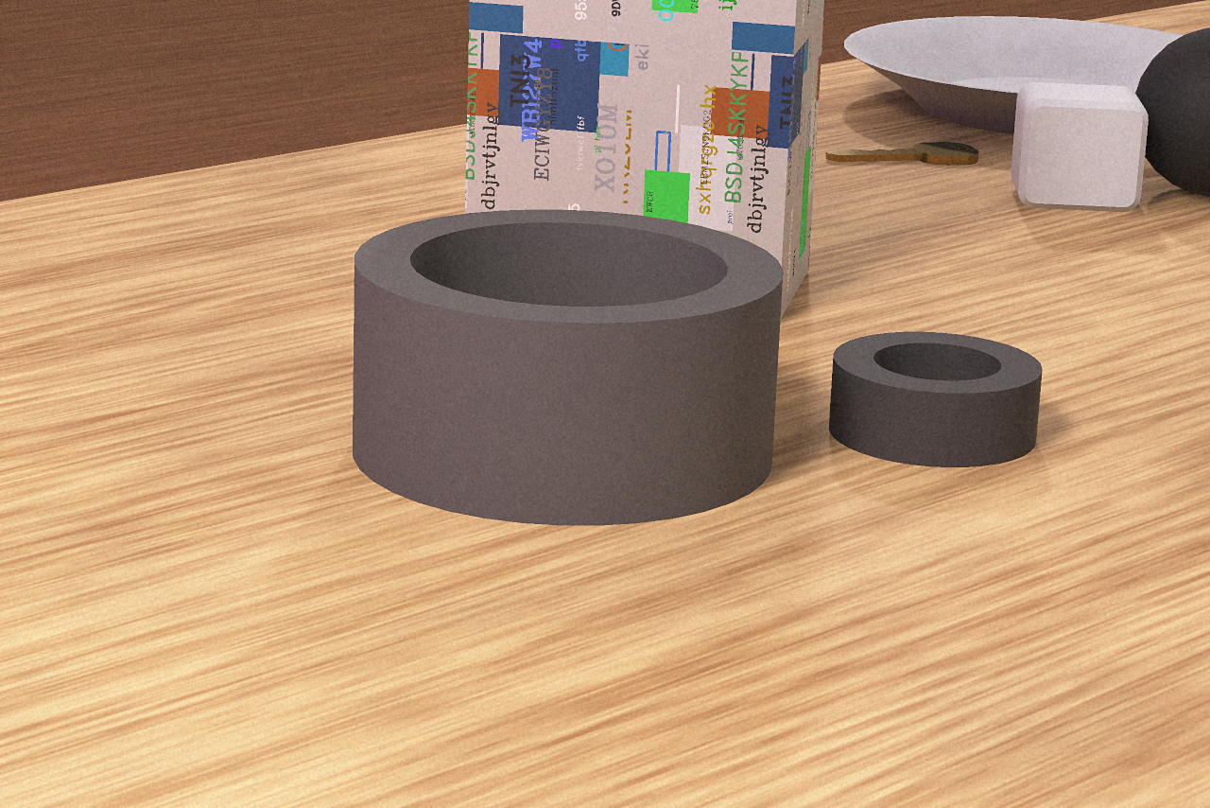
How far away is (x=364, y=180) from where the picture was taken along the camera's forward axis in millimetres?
972

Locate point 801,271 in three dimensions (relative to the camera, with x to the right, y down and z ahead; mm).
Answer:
(58, -39, 864)

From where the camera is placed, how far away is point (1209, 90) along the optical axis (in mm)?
962

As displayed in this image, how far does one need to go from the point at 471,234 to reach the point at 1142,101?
0.337 meters

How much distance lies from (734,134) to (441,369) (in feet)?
0.589

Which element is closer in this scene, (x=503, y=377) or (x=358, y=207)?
(x=503, y=377)

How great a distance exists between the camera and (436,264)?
2.359 ft

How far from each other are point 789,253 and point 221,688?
309 millimetres

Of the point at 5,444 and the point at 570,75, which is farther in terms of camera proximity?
the point at 570,75

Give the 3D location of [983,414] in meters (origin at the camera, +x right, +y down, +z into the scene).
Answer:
(0.092, 0.003, 0.711)

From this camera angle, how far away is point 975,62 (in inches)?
45.67

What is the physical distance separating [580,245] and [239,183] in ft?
0.836

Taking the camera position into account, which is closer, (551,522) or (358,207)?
(551,522)

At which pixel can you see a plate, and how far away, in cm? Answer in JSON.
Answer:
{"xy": [1001, 61], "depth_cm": 116.4}

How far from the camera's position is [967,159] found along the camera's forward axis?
1.025m

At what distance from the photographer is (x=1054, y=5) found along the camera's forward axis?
4.832m

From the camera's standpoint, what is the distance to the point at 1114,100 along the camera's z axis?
37.73 inches

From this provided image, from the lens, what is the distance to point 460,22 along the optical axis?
4.495 metres
